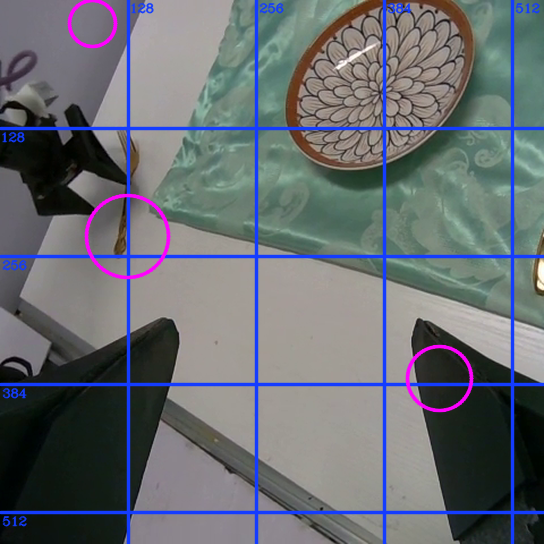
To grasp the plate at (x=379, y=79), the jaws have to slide right.
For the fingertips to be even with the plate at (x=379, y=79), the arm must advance 38.9 centimetres.
